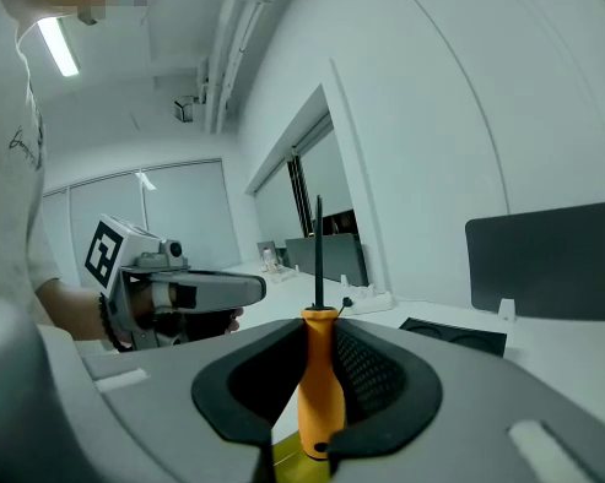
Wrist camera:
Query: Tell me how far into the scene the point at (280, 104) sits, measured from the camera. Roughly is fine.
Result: The depth is 48 in.
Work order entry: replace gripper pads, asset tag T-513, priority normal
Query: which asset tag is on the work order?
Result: T-513
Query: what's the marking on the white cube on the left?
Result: It's a black and white square fiducial-style marker.
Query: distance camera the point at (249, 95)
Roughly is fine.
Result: Roughly 72 in.
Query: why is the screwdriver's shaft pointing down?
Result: It isn't, the shaft is pointing up.
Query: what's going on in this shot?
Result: A gripper with black pads is holding an orange-handled screwdriver upright over a white work surface in a pale room, with a second handheld gripper device off to the left.
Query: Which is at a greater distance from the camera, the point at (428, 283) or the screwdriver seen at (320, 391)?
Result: I'd go with the point at (428, 283).
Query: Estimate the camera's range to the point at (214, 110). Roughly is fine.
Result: Roughly 81 in.
